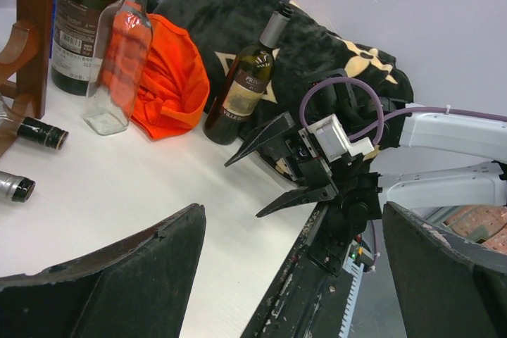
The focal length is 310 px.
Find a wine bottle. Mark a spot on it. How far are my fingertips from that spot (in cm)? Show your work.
Where the fingertips would meet: pixel (292, 208), depth ~ 14.9 cm
Wine bottle: pixel (12, 186), depth ~ 32.9 cm
Ahead = object depth - fingertip depth = 32.9 - 14.9 = 18.0 cm
Right of the fingertips ~ -30.9 cm
Down from the fingertips ~ 0.0 cm
Distance = sqrt(ahead**2 + right**2 + down**2) = sqrt(18.0**2 + (-30.9)**2 + 0.0**2) = 35.8 cm
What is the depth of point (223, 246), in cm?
47.5
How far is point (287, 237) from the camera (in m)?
0.560
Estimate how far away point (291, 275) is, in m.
0.504
